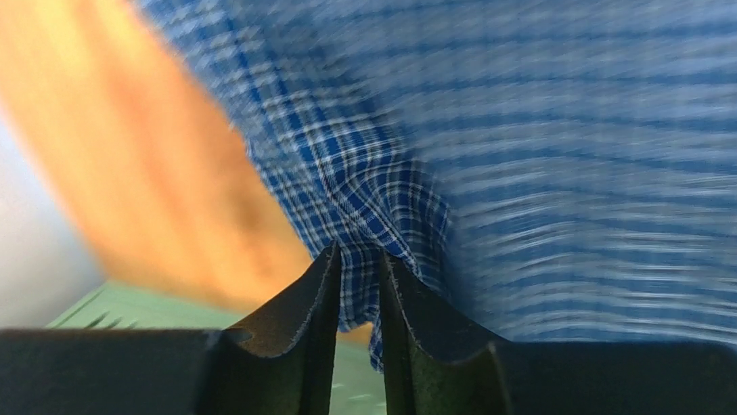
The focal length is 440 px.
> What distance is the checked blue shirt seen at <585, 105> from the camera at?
10.9 cm
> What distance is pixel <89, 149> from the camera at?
19.4 cm
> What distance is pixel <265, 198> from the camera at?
16.4 cm
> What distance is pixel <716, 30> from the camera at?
9.1 cm
